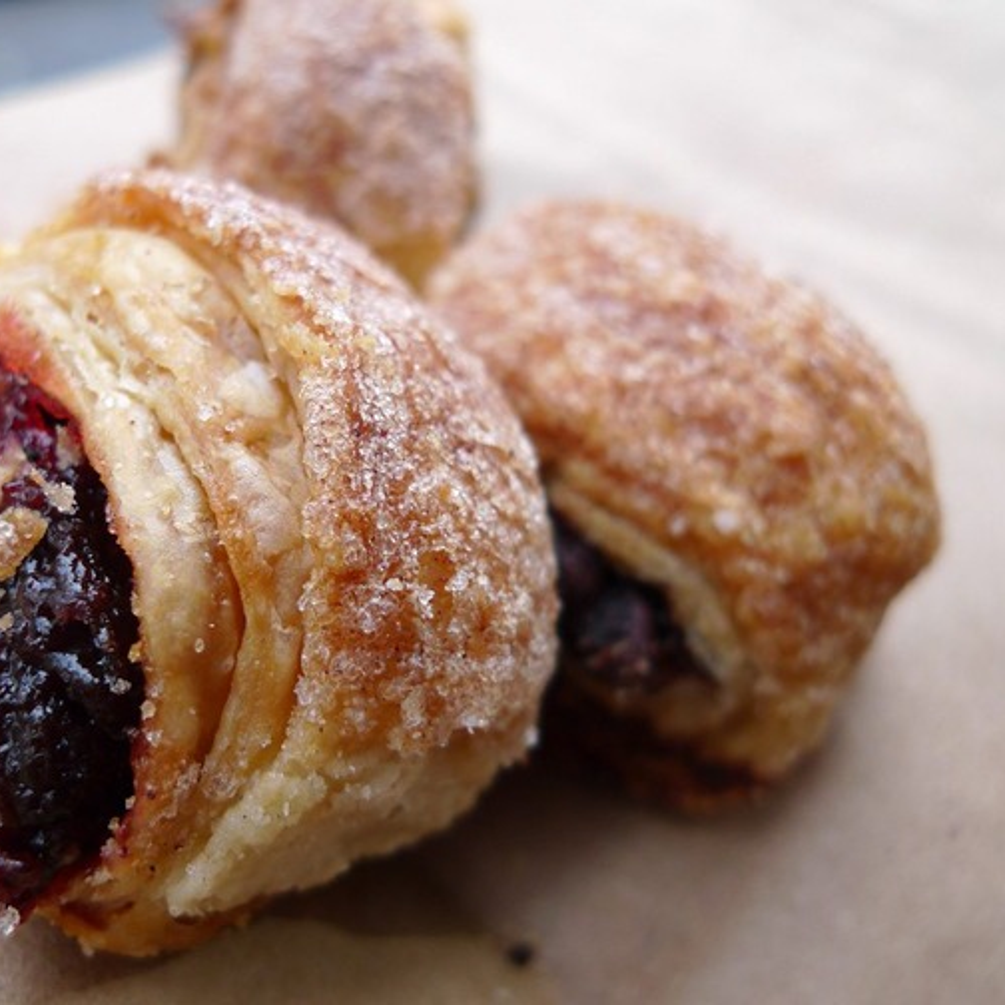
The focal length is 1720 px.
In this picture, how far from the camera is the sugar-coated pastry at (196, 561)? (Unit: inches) About 3.3 inches.
